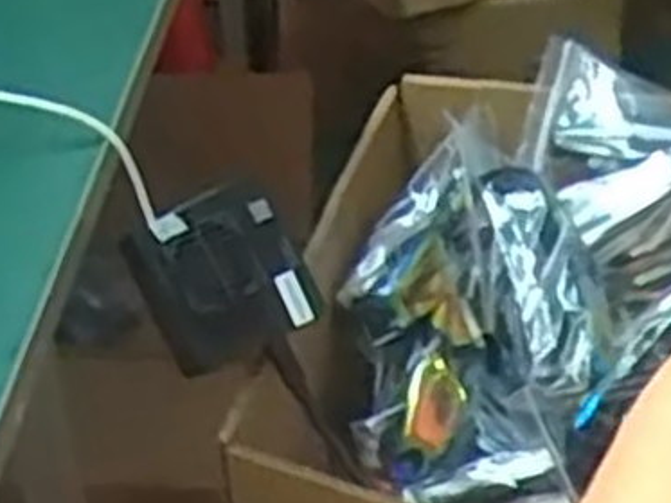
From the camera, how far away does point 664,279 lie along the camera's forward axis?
804 mm

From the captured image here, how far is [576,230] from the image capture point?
2.529 ft

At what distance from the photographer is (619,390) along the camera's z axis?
2.339 ft

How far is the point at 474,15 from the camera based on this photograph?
2173 mm

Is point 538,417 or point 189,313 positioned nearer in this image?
point 189,313

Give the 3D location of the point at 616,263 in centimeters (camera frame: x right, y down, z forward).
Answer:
(16.6, 0.7, 79.3)

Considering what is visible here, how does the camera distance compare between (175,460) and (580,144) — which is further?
(175,460)

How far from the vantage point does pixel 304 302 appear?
2.091 feet

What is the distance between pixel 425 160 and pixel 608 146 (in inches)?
4.59

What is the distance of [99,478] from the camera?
1126 millimetres

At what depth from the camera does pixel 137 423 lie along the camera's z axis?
1094mm

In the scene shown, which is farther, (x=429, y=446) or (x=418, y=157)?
(x=418, y=157)

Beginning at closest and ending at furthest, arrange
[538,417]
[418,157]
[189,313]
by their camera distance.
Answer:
[189,313]
[538,417]
[418,157]

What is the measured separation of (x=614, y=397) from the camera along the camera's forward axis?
713mm

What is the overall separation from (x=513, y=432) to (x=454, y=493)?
63mm

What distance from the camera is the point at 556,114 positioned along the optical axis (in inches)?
34.12

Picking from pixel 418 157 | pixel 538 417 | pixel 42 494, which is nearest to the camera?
pixel 538 417

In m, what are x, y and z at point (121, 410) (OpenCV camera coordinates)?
(-0.179, 0.134, 1.080)

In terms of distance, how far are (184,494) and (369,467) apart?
457mm

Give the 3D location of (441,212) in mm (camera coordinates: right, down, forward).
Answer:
(66, -24, 830)

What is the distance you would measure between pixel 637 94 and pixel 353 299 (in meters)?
0.240

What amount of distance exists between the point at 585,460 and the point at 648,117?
0.246 meters
